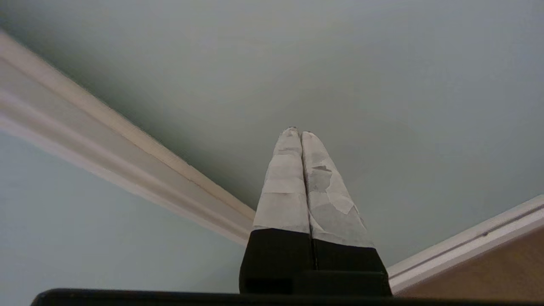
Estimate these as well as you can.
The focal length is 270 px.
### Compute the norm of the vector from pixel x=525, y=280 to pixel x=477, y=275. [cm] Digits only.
10.8

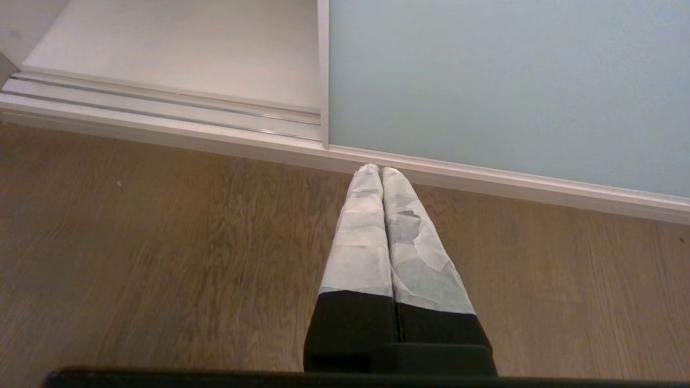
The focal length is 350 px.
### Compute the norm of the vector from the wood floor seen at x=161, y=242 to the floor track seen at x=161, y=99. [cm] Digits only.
33.1

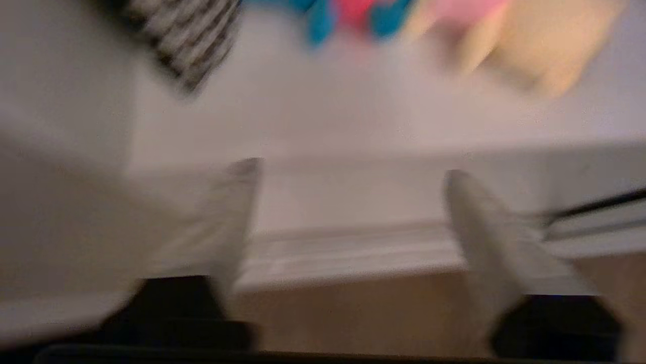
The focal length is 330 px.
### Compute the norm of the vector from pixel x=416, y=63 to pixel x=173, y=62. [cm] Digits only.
23.6

